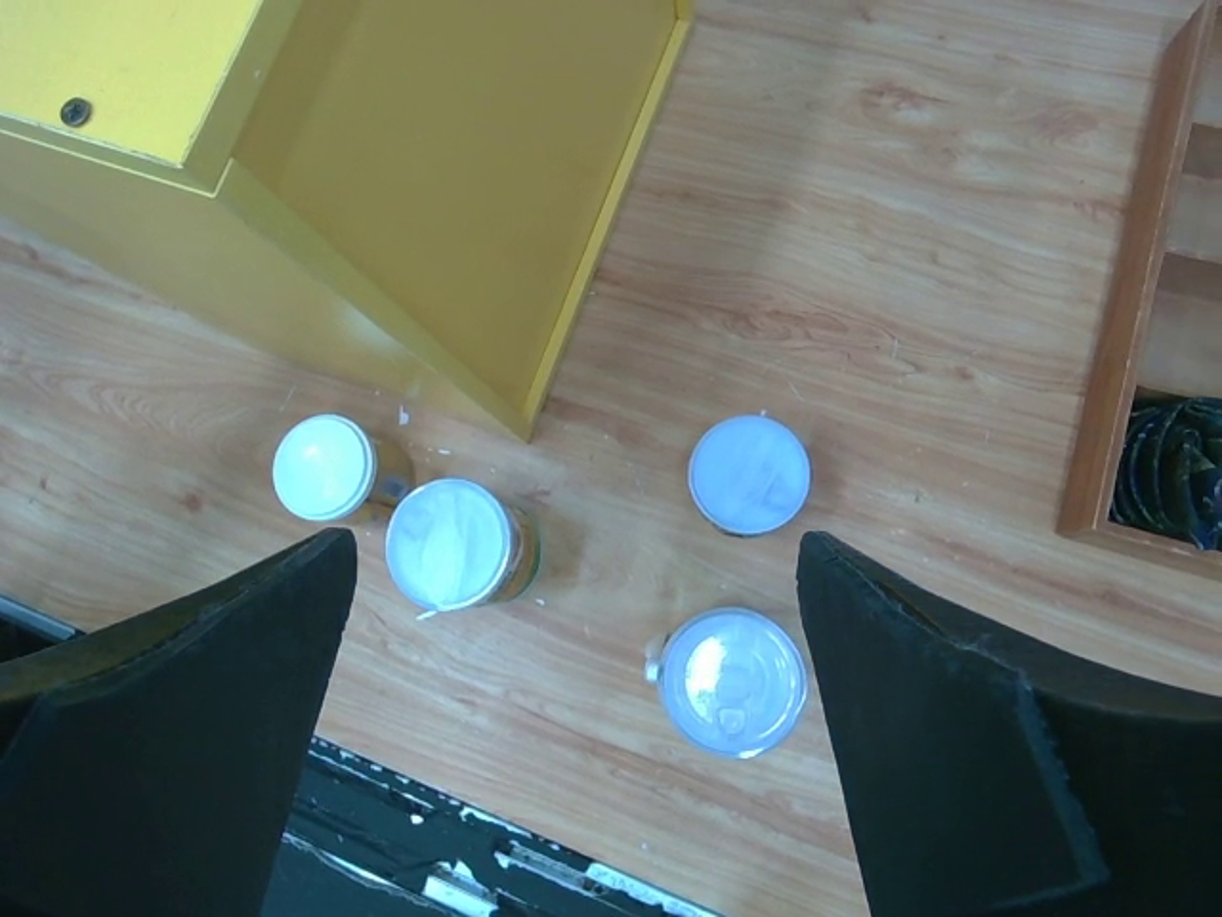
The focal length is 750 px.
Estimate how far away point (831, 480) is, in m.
0.485
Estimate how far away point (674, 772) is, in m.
0.465
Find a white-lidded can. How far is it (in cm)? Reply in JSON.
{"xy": [333, 472], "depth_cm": 45.7}
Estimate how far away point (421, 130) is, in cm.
27.9
